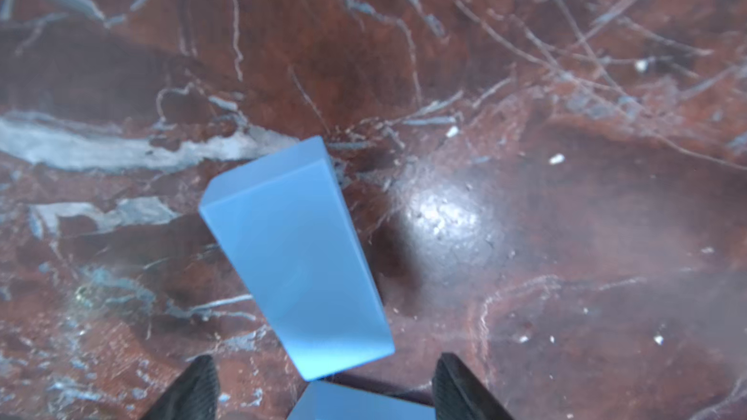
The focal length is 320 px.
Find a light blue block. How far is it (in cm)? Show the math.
Location: (272, 210)
Edges: (245, 283), (358, 243)
Span in pixels = √((358 - 245)² + (283 - 243)²) = 120 px
Actual span ≈ 2.8 cm
Depth = focal length × actual span / span in pixels = 320 × 2.8 / 120 = 7.5 cm
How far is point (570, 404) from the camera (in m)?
0.139
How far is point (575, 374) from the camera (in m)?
0.129
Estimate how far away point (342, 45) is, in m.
0.069
